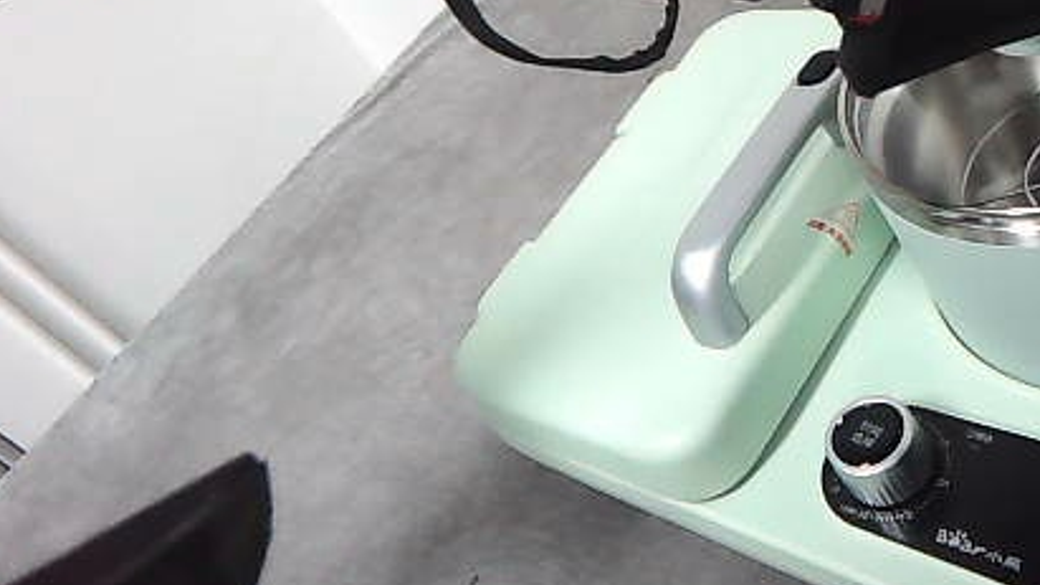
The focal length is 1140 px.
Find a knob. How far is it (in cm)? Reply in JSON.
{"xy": [879, 446], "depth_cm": 39.4}
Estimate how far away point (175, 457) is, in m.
0.769
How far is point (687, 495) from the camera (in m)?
0.441
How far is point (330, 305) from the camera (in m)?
0.805
